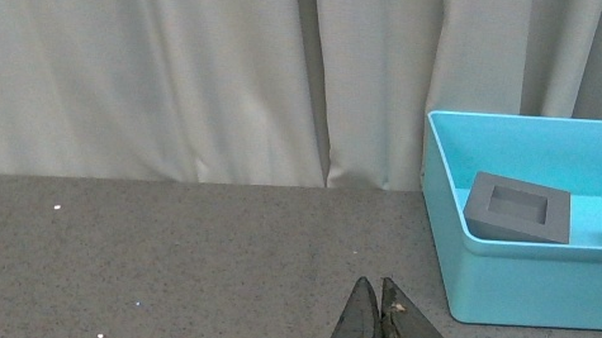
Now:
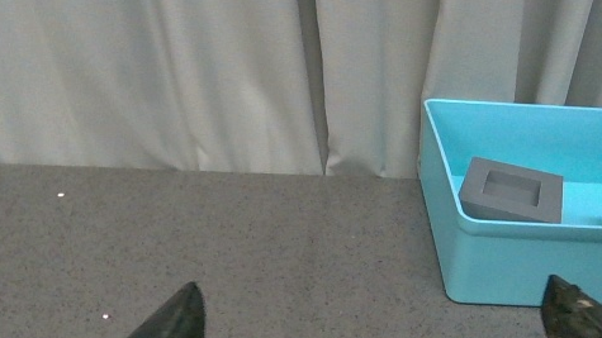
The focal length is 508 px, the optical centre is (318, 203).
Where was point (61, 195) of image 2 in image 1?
[57, 207]
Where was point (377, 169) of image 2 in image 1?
[379, 181]
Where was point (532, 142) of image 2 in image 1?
[538, 154]
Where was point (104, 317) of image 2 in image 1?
[99, 336]
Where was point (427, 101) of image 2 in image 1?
[431, 113]
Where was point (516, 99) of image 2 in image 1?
[522, 111]
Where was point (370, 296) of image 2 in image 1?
hidden
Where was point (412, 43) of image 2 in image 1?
[416, 54]
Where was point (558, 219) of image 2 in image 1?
[566, 238]
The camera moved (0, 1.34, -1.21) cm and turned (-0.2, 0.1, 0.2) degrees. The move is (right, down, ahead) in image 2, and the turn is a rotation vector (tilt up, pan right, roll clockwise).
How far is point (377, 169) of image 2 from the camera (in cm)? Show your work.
Match in image 1: (379, 181)
Lens distortion: small
Without the rotation = (379, 181) rotated by (0.2, -0.1, -0.2) degrees = (378, 179)
Disparity in y = 179 - 169 = 10 px
Pixels from centre = 179 - 203 = -24 px
Depth = (focal length * move down - pixels from centre * move ahead) / disparity = (508 * 1.34 - (-24) * (-1.21)) / 10 = (680.72 - 29.04) / 10 = 651.68 / 10 = 65.2 cm
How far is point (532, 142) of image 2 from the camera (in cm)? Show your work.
Match in image 1: (538, 154)
Lens distortion: small
Without the rotation = (538, 154) rotated by (0.2, -0.1, -0.2) degrees = (537, 151)
Disparity in y = 151 - 142 = 9 px, too small to triangulate
Estimated depth ≈ 62.3 cm
